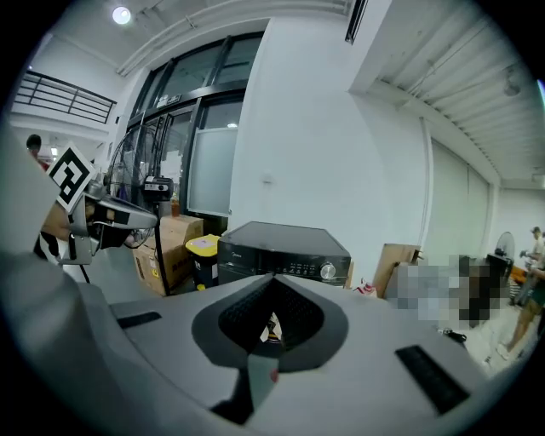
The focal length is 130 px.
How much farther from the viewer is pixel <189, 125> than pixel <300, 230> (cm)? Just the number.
68.1
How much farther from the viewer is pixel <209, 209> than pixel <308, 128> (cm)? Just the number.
61.4
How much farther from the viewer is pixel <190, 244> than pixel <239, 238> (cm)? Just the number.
47.6
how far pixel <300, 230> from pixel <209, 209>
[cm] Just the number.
142.8
